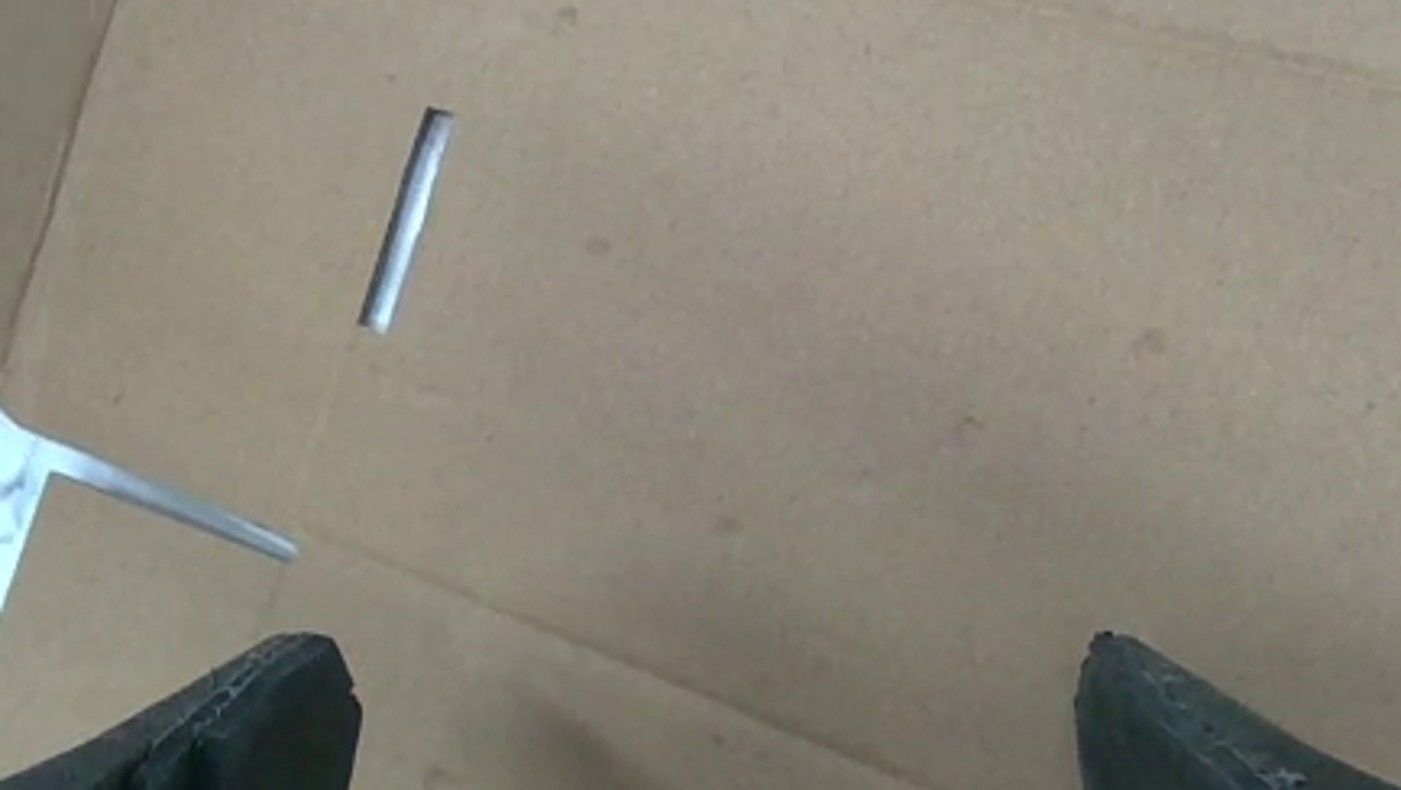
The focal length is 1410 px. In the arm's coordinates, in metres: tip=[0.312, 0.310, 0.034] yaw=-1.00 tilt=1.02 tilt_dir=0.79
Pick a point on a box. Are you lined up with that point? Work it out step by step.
Box: at (1269, 189)
Spot straight below the gripper: (765, 668)
Gap right in the picture ≈ 0.058 m
Gap up in the picture ≈ 0.051 m
Picture right, in the arm's axes = (cos(yaw), sin(yaw)) = (cos(-1.00), sin(-1.00)) = (0.540, -0.841)
Picture up, in the arm's axes = (-sin(yaw), cos(yaw)) = (0.841, 0.540)
Move = gap right × picture right + gap up × picture up = 0.058 × (0.540, -0.841) + 0.051 × (0.841, 0.540) = (0.074, -0.021) m
New position = tip + move = (0.312, 0.310) + (0.074, -0.021) = (0.386, 0.289) m
Distance to move = √(0.074² + (-0.021)²) = 0.077 m
Lined up (within 0.02 m)? 0.077 ≥ 0.02, so no
